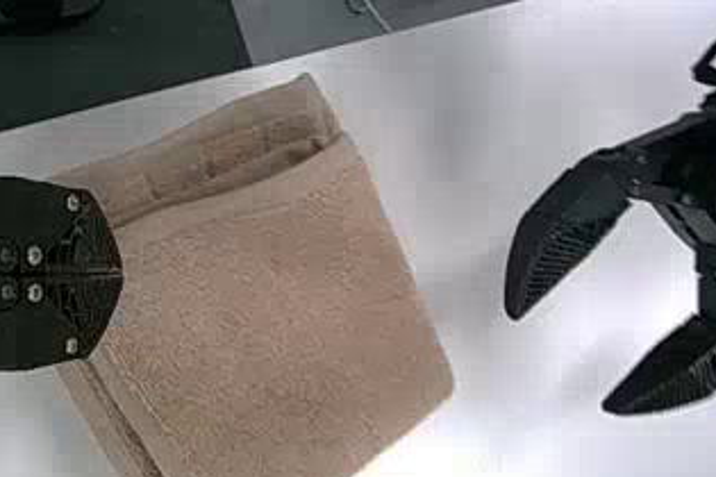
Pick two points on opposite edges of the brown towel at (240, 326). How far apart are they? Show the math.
Physical span ≈ 17.5 cm
Endpoints: (74, 397), (402, 258)
Span in pixels = √((402 − 74)² + (397 − 258)²) = 356 px
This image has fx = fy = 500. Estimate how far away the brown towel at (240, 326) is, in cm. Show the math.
Depth = focal length × physical span / span in pixels = 500 × 17.5 / 356 = 24.6 cm
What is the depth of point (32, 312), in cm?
14.7
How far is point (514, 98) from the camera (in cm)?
37.5
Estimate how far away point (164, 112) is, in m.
0.255
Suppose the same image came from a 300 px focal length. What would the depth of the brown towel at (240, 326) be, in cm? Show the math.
Depth = focal length × physical span / span in pixels = 300 × 17.5 / 356 = 14.7 cm
